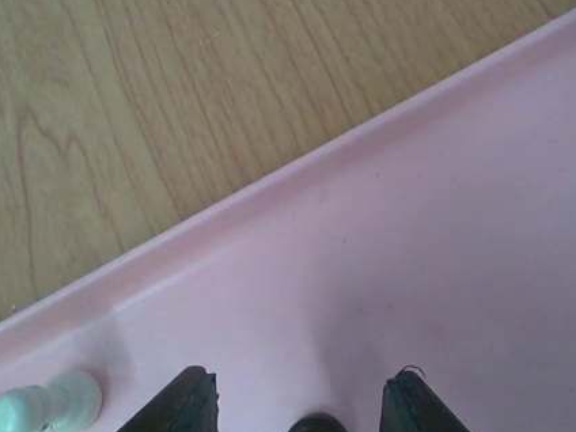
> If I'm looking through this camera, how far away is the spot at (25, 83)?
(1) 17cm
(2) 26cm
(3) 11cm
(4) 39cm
1
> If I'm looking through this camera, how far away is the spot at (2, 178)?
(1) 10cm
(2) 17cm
2
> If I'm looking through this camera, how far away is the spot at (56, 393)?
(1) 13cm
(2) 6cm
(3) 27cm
1
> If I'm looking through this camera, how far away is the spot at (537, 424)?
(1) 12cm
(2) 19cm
1
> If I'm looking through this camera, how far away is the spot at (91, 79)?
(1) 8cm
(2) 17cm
2
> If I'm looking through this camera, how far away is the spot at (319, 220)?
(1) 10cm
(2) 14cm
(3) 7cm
2
